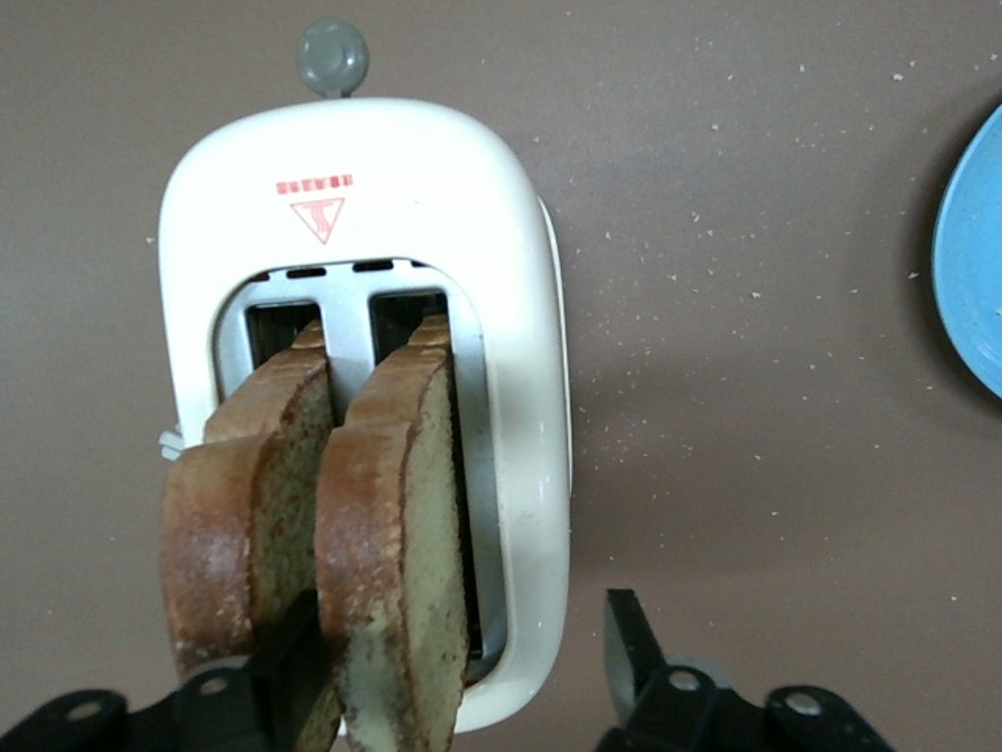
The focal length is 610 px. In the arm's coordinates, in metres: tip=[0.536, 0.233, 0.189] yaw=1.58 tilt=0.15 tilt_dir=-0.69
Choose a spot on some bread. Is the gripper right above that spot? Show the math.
Bread: pixel (387, 525)
Where the gripper would land: (485, 548)
Offset right in the image ≈ -0.010 m
Offset up in the image ≈ 0.041 m
Image right, in the arm's axes = (cos(yaw), sin(yaw)) = (cos(1.58), sin(1.58)) = (-0.009, 1.000)
Image up, in the arm's axes = (-sin(yaw), cos(yaw)) = (-1.000, -0.009)
Move = offset right * image right + offset up * image up = -0.010 * (-0.009, 1.000) + 0.041 * (-1.000, -0.009) = (-0.041, -0.010) m
Target = tip + move = (0.536, 0.233) + (-0.041, -0.010) = (0.495, 0.223) m
Distance to move = sqrt((-0.041)^2 + (-0.010)^2) = 0.042 m
Lined up (within 0.02 m)? 0.042 >= 0.02, so no
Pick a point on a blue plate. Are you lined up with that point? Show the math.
Blue plate: pixel (968, 226)
Where the gripper would land: (485, 548)
Offset right in the image ≈ 0.233 m
Offset up in the image ≈ 0.105 m
Image right, in the arm's axes = (cos(yaw), sin(yaw)) = (cos(1.58), sin(1.58)) = (-0.009, 1.000)
Image up, in the arm's axes = (-sin(yaw), cos(yaw)) = (-1.000, -0.009)
Move = offset right * image right + offset up * image up = 0.233 * (-0.009, 1.000) + 0.105 * (-1.000, -0.009) = (-0.107, 0.232) m
Target = tip + move = (0.536, 0.233) + (-0.107, 0.232) = (0.429, 0.465) m
Distance to move = sqrt((-0.107)^2 + 0.232^2) = 0.255 m
Lined up (within 0.02 m)? 0.255 >= 0.02, so no
